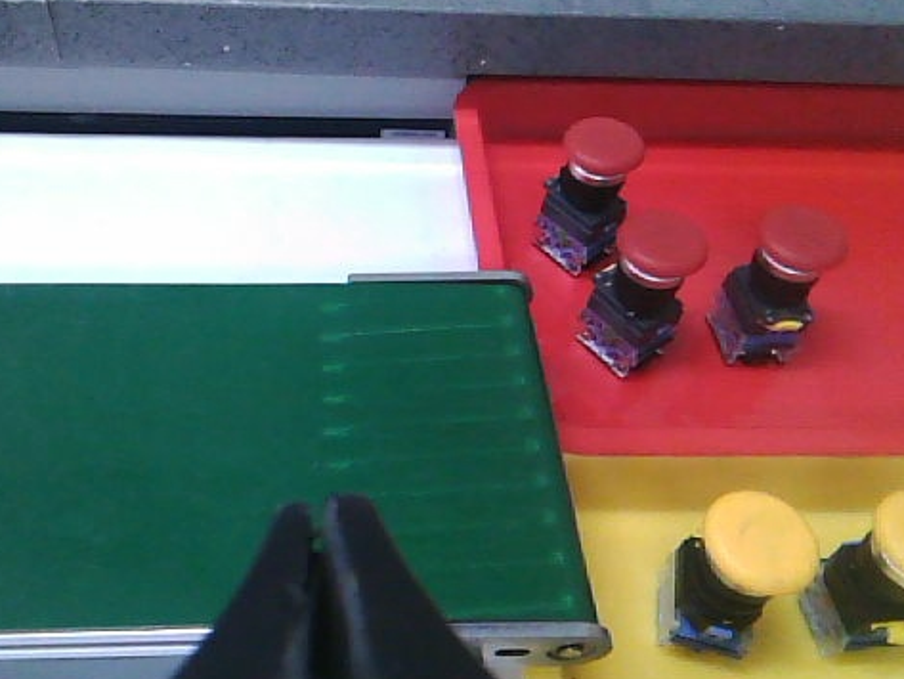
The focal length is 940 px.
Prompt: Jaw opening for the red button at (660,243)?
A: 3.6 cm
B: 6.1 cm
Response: A

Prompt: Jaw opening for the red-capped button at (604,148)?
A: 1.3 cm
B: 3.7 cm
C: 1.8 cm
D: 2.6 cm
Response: B

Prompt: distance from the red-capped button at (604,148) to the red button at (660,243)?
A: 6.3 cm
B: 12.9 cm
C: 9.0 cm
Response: A

